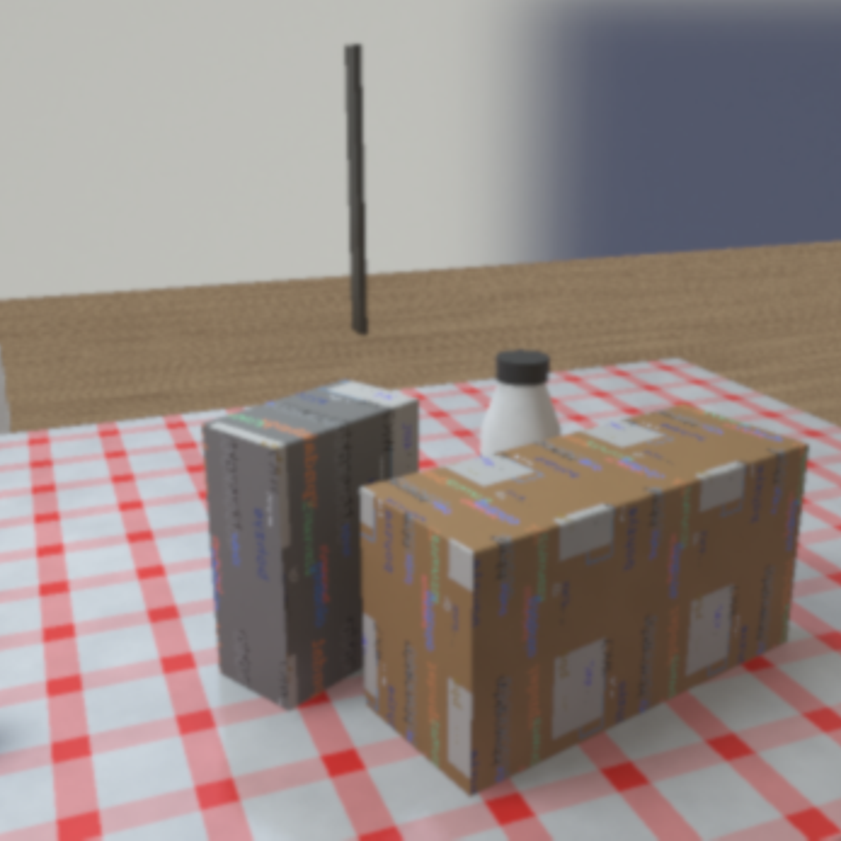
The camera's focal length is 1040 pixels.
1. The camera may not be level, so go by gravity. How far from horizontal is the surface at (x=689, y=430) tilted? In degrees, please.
about 0°
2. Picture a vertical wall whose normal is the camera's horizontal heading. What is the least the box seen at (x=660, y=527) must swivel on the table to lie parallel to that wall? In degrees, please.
about 35°
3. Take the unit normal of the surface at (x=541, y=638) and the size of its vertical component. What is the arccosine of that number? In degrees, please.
about 90°
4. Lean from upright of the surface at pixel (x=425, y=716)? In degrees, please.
about 0°
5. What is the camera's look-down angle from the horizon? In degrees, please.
about 19°
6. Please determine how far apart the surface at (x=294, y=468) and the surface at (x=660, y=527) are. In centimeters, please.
about 16.5 cm
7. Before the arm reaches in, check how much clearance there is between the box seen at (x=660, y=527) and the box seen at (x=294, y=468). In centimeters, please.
about 2.4 cm
